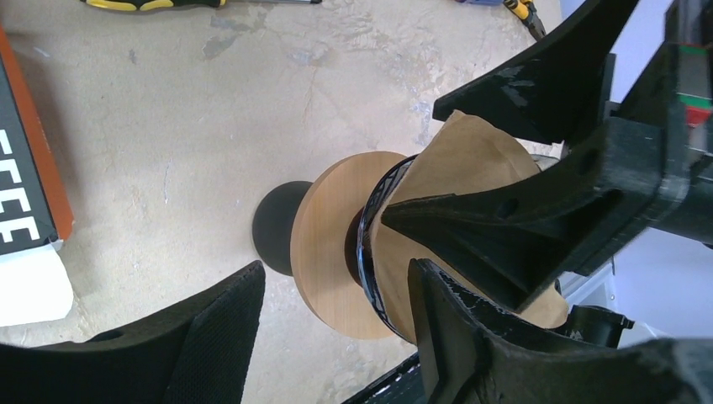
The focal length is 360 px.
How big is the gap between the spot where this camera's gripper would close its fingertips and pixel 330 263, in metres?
0.064

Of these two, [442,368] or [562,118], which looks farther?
[562,118]

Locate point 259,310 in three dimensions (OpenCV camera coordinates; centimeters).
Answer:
(-3.9, 4.0, 13.7)

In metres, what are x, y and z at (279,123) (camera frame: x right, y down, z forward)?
(-0.078, -0.077, 0.340)

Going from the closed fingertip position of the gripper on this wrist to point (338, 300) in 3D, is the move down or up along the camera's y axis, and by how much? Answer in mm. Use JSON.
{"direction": "down", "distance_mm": 32}

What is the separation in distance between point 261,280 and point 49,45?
25.0cm

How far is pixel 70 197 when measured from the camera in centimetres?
25.8

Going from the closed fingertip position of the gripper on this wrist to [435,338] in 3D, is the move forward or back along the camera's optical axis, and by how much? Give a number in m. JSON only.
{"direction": "back", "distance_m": 0.039}

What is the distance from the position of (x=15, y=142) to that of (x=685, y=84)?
1.000ft

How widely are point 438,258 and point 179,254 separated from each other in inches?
8.81

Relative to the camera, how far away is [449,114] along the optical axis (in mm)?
222

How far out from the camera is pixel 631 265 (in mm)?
674

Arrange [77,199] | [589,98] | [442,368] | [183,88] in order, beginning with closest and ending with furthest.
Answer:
[442,368] → [589,98] → [77,199] → [183,88]

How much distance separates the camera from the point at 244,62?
32.0cm

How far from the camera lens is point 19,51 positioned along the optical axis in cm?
24.1

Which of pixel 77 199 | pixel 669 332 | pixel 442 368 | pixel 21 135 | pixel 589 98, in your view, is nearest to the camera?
pixel 442 368

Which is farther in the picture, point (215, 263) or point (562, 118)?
point (215, 263)

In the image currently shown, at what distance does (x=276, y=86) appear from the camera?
336 mm

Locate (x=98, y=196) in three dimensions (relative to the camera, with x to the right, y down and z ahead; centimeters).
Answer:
(-19.7, -0.6, 26.7)

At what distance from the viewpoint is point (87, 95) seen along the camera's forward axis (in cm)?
26.1

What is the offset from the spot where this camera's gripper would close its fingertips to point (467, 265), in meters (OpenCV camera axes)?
(0.057, 0.004, 0.019)

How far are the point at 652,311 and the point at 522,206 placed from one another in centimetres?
75.7

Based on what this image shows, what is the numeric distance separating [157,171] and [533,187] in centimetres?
27.8

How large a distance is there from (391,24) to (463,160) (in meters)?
0.301

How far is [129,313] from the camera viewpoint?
28.0 centimetres

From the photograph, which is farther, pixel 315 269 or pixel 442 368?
pixel 315 269

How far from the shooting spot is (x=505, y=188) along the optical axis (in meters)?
0.132
